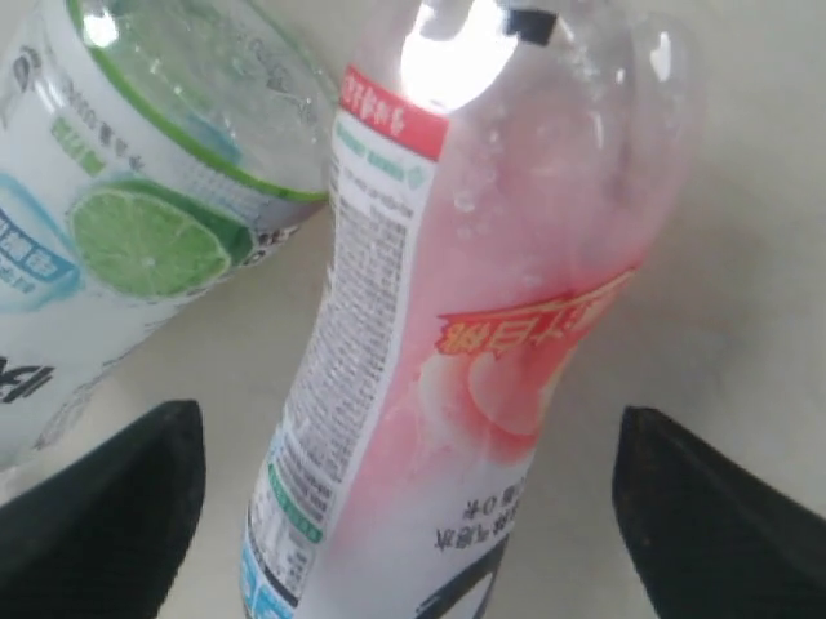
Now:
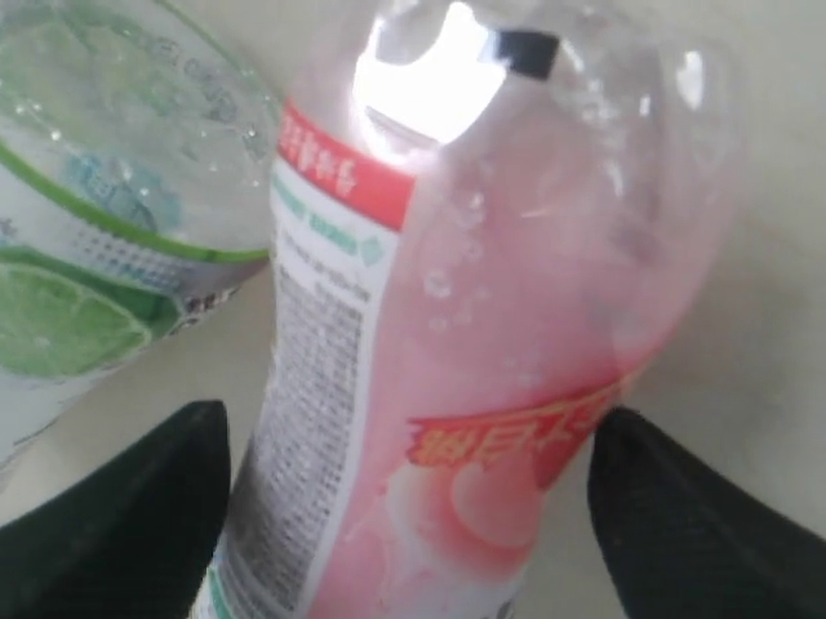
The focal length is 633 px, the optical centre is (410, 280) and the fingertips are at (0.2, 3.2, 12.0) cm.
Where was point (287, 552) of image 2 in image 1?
[337, 434]
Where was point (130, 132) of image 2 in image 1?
[221, 93]
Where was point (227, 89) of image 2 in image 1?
[285, 66]
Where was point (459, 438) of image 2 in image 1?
[477, 330]
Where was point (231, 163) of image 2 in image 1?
[292, 124]
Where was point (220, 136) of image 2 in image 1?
[282, 102]
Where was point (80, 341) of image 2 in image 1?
[178, 261]
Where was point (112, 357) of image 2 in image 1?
[197, 283]
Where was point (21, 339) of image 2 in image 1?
[131, 260]
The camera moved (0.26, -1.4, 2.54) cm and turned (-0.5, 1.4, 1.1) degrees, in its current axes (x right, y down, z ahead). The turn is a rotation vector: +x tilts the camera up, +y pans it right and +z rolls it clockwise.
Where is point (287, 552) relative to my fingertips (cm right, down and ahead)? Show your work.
In image 1: (337, 434)
Lens distortion: small
Corrected for the turn = (337, 434) rotated by (0.5, -1.4, -1.1) degrees = (324, 430)
Disparity in y = 430 - 552 = -122 px
Pixels from centre = 430 - 280 = 150 px
Depth = (focal length * move down - pixels from centre * move ahead) / disparity = (633 * (-1.4) - 150 * 2.54) / (-122) = (-886.2 - 381) / (-122) = -1267.2 / (-122) = 10.4 cm
Right of the camera = (x - centre x) * depth / focal length = (287 - 410) * 10.4 / 633 = -2.0 cm
Down from the camera = (y - centre y) * depth / focal length = (552 - 280) * 10.4 / 633 = 4.5 cm
From the fingertips = (right, down, depth) - fingertips = (-2.0, 4.5, 10.4) - (0.2, 3.2, 12.0) = (-2.2, 1.3, -1.6) cm
Between the fingers? maybe
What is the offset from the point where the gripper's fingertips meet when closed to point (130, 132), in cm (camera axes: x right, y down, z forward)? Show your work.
In image 1: (221, 93)
Lens distortion: small
Corrected for the turn = (221, 93) rotated by (0.5, -1.4, -1.1) degrees = (200, 89)
Disparity in x = 200 - 130 = 70 px
Pixels from centre = 200 - 410 = -210 px
Depth = (focal length * move right - pixels from centre * move ahead) / disparity = (633 * 0.26 - (-210) * 2.54) / 70 = (164.58 - (-533.4)) / 70 = 697.98 / 70 = 10.0 cm
Right of the camera = (x - centre x) * depth / focal length = (130 - 410) * 10.0 / 633 = -4.4 cm
Down from the camera = (y - centre y) * depth / focal length = (132 - 280) * 10.0 / 633 = -2.3 cm
From the fingertips = (right, down, depth) - fingertips = (-4.4, -2.3, 10.0) - (0.2, 3.2, 12.0) = (-4.6, -5.5, -2.0) cm
Between the fingers? no
